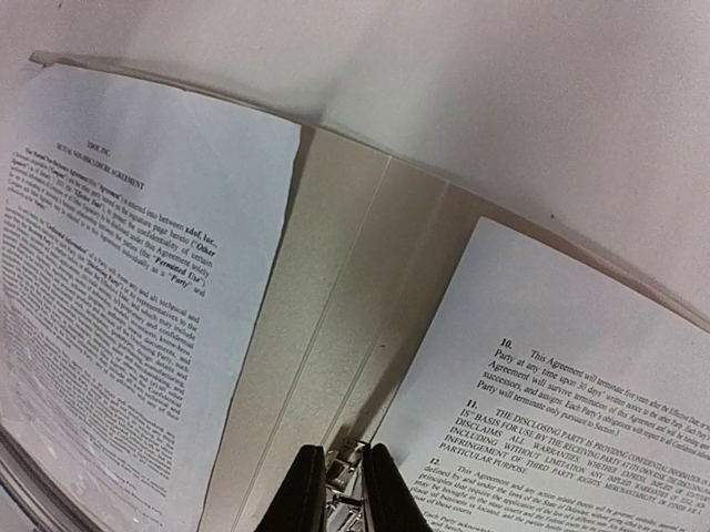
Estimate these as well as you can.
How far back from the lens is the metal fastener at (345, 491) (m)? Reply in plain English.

In camera coordinates, the metal fastener at (345, 491) has a depth of 0.142 meters.

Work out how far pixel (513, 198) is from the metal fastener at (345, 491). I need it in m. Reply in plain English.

In the real scene, pixel (513, 198) and the metal fastener at (345, 491) are separated by 0.132 meters, point to point.

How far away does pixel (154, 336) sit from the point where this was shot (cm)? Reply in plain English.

Pixel (154, 336) is at a depth of 15.6 centimeters.

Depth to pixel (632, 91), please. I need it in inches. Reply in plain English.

The depth of pixel (632, 91) is 3.9 inches.

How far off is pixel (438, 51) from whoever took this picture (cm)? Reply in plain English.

Seen from the camera, pixel (438, 51) lies at a depth of 11.4 centimeters.

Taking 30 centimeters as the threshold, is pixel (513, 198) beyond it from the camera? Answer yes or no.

no

